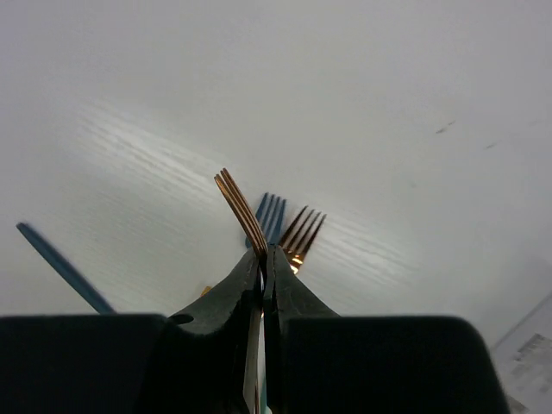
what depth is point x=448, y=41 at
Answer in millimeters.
roughly 281 mm
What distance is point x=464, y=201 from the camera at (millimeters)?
roughly 278 mm
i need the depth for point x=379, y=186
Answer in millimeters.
roughly 271 mm
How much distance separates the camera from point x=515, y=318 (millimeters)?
roughly 281 mm
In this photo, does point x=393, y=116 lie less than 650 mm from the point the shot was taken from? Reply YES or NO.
YES
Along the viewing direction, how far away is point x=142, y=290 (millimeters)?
roughly 249 mm
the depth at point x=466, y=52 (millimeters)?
roughly 282 mm
